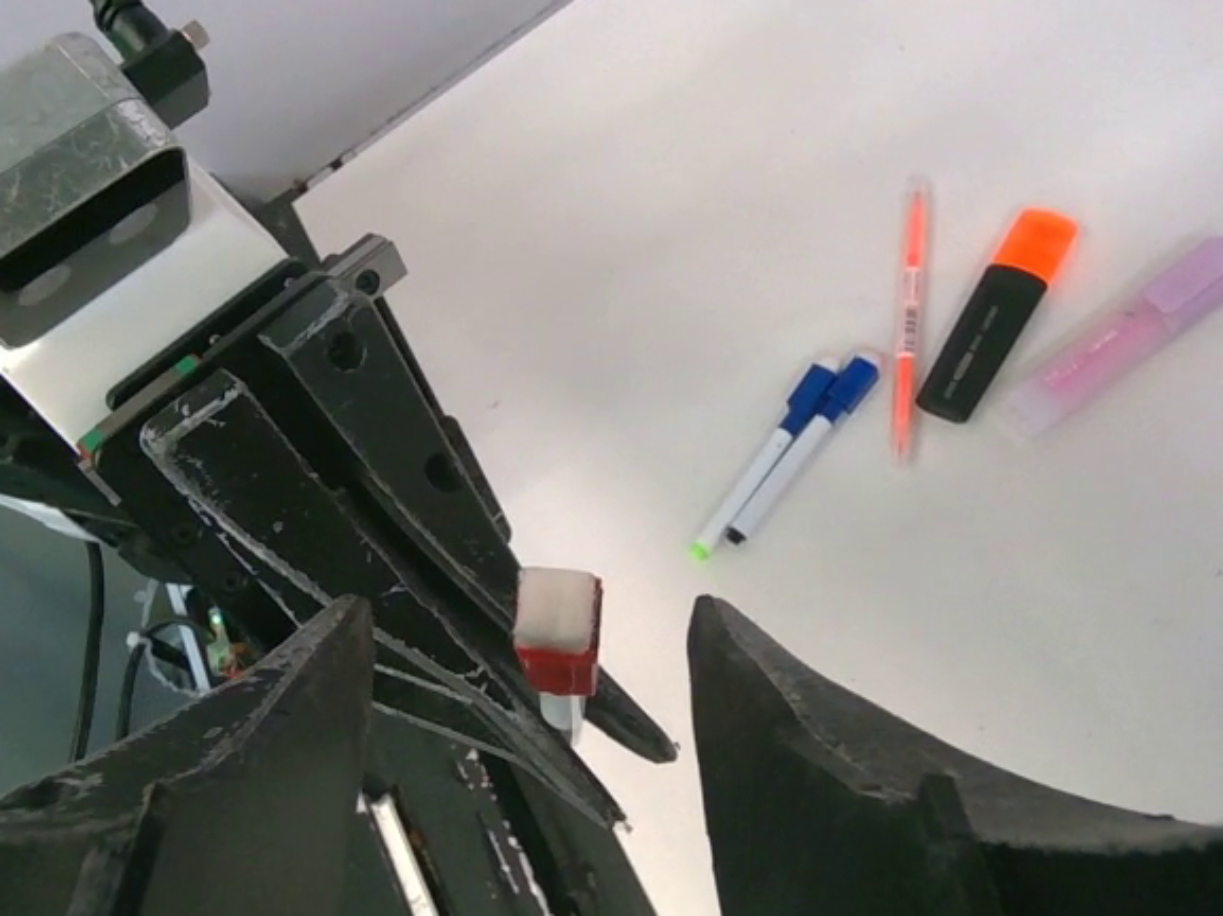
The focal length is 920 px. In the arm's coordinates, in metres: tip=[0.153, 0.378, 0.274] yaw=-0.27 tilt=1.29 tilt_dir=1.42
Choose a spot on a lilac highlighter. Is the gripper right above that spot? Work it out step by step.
Lilac highlighter: pixel (1204, 276)
Going straight down, the gripper lands at: (531, 613)
Gap right in the picture ~ 0.195 m
Gap up in the picture ~ 0.189 m
Picture right, in the arm's axes = (cos(yaw), sin(yaw)) = (cos(-0.27), sin(-0.27)) = (0.964, -0.267)
Picture up, in the arm's axes = (-sin(yaw), cos(yaw)) = (0.267, 0.964)
Move = gap right * picture right + gap up * picture up = 0.195 * (0.964, -0.267) + 0.189 * (0.267, 0.964) = (0.238, 0.130) m
New position = tip + move = (0.153, 0.378) + (0.238, 0.130) = (0.391, 0.508) m
Length of the move = sqrt(0.238**2 + 0.130**2) = 0.271 m
Lined up (within 0.02 m)? 0.271 >= 0.02, so no
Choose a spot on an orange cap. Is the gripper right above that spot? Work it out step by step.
Orange cap: pixel (1037, 244)
Going straight down, the gripper lands at: (531, 613)
Gap right in the picture ~ 0.136 m
Gap up in the picture ~ 0.219 m
Picture right, in the arm's axes = (cos(yaw), sin(yaw)) = (cos(-0.27), sin(-0.27)) = (0.964, -0.267)
Picture up, in the arm's axes = (-sin(yaw), cos(yaw)) = (0.267, 0.964)
Move = gap right * picture right + gap up * picture up = 0.136 * (0.964, -0.267) + 0.219 * (0.267, 0.964) = (0.190, 0.175) m
New position = tip + move = (0.153, 0.378) + (0.190, 0.175) = (0.343, 0.553) m
Length of the move = sqrt(0.190**2 + 0.175**2) = 0.258 m
Lined up (within 0.02 m)? 0.258 >= 0.02, so no
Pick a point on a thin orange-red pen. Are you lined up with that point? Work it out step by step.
Thin orange-red pen: pixel (918, 185)
Going straight down, the gripper lands at: (531, 613)
Gap right in the picture ~ 0.094 m
Gap up in the picture ~ 0.275 m
Picture right, in the arm's axes = (cos(yaw), sin(yaw)) = (cos(-0.27), sin(-0.27)) = (0.964, -0.267)
Picture up, in the arm's axes = (-sin(yaw), cos(yaw)) = (0.267, 0.964)
Move = gap right * picture right + gap up * picture up = 0.094 * (0.964, -0.267) + 0.275 * (0.267, 0.964) = (0.164, 0.240) m
New position = tip + move = (0.153, 0.378) + (0.164, 0.240) = (0.317, 0.618) m
Length of the move = sqrt(0.164**2 + 0.240**2) = 0.291 m
Lined up (within 0.02 m)? 0.291 >= 0.02, so no
